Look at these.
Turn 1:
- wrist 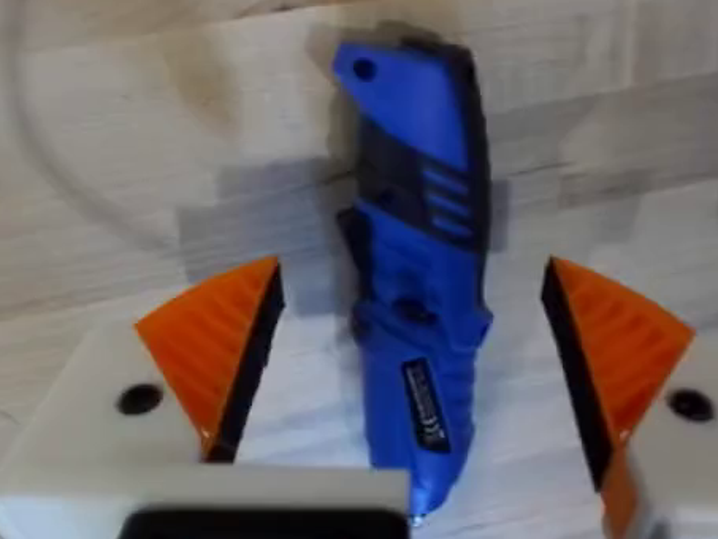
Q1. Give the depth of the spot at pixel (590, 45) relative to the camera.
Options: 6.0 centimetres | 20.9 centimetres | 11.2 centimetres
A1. 20.9 centimetres

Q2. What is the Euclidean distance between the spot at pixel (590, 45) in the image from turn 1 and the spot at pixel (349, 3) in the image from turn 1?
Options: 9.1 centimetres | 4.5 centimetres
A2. 9.1 centimetres

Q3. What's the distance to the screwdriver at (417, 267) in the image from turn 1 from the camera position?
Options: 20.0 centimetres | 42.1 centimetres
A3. 20.0 centimetres

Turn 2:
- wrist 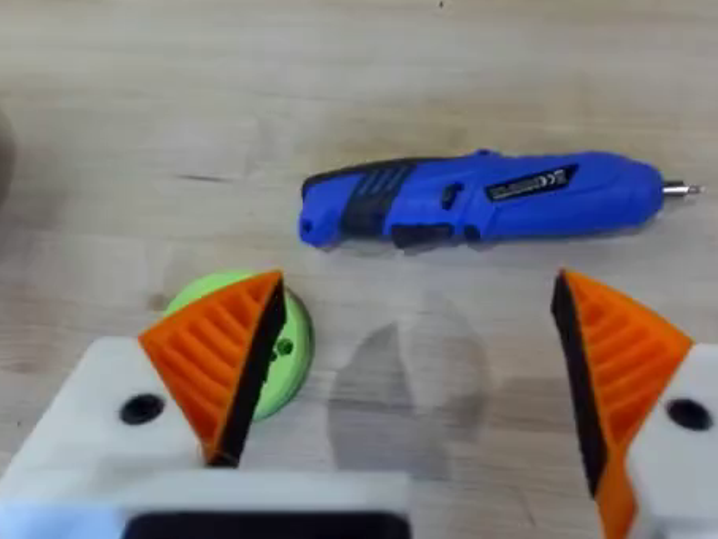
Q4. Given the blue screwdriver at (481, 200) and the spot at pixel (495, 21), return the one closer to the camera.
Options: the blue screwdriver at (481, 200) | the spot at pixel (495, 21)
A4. the blue screwdriver at (481, 200)

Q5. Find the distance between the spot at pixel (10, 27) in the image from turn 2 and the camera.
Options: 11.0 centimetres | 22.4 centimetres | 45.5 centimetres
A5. 45.5 centimetres

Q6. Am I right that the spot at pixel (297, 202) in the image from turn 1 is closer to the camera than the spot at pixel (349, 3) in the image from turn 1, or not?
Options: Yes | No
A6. No

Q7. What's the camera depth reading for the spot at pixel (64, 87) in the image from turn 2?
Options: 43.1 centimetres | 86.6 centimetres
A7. 43.1 centimetres

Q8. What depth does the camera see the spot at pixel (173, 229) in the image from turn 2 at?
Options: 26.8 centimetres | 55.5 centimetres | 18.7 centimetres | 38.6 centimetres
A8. 38.6 centimetres

